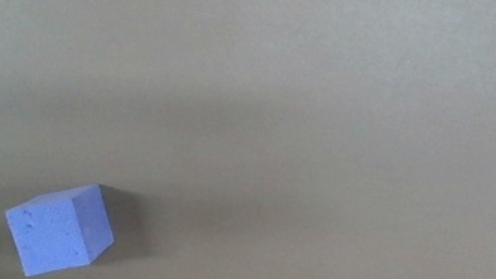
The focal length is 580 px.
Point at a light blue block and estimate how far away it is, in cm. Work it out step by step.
Location: (60, 228)
Opposite edges: (16, 242), (107, 218)
Apparent size = √((107 − 16)² + (242 − 218)²) = 94 px
True size ≈ 7.8 cm
Depth = focal length × true size / apparent size = 580 × 7.8 / 94 = 48.1 cm
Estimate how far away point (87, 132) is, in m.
0.541
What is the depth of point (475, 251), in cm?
57.3
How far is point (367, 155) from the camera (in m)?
0.550
